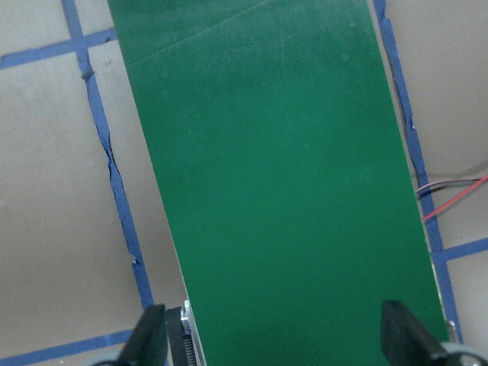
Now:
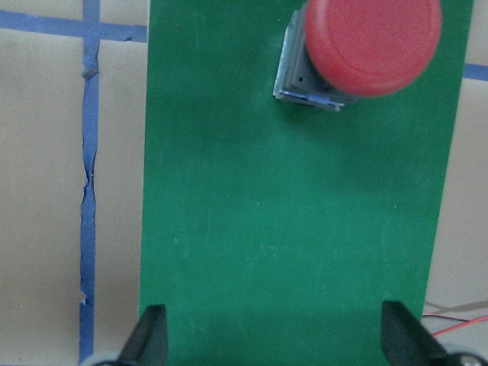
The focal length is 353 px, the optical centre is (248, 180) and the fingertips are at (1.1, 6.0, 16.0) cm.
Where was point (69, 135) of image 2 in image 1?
[85, 127]
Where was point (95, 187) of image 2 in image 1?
[117, 162]
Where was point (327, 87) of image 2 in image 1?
out of view
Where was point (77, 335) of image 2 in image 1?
[137, 295]
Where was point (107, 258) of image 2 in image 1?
[144, 219]
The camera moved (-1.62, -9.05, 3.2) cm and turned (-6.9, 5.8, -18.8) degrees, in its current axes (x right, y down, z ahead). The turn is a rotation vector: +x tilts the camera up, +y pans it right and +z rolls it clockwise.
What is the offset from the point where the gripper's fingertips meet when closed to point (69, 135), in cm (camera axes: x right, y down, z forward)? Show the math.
Match in image 1: (85, 127)
Lens distortion: small
With the camera's turn undone = (85, 127) rotated by (6.9, -5.8, 18.8) degrees = (69, 18)
Disparity in y = 18 − 135 = -117 px
Pixels from centre = 18 − 180 = -162 px
Depth = (focal length × move down − pixels from centre × move ahead) / disparity = (353 × (-9.05) − (-162) × 3.2) / (-117) = (-3194.65 − (-518.4)) / (-117) = -2676.25 / (-117) = 22.9 cm
Right of the camera = (x − centre x) × depth / focal length = (69 − 248) × 22.9 / 353 = -11.6 cm
Down from the camera = (y − centre y) × depth / focal length = (135 − 180) × 22.9 / 353 = -2.9 cm
From the fingertips = (right, down, depth) − fingertips = (-11.6, -2.9, 22.9) − (1.1, 6.0, 16.0) = (-12.7, -8.9, 6.9) cm
Between the fingers? no
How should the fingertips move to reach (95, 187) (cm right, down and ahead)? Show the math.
Match in image 1: (117, 162)
Lens distortion: small
With the camera's turn undone = (117, 162) rotated by (6.9, -5.8, 18.8) degrees = (93, 68)
Disparity in y = 68 − 187 = -119 px
Pixels from centre = 68 − 180 = -112 px
Depth = (focal length × move down − pixels from centre × move ahead) / disparity = (353 × (-9.05) − (-112) × 3.2) / (-119) = (-3194.65 − (-358.4)) / (-119) = -2836.25 / (-119) = 23.8 cm
Right of the camera = (x − centre x) × depth / focal length = (95 − 248) × 23.8 / 353 = -10.3 cm
Down from the camera = (y − centre y) × depth / focal length = (187 − 180) × 23.8 / 353 = 0.5 cm
From the fingertips = (right, down, depth) − fingertips = (-10.3, 0.5, 23.8) − (1.1, 6.0, 16.0) = (-11.4, -5.5, 7.8) cm
Between the fingers? no
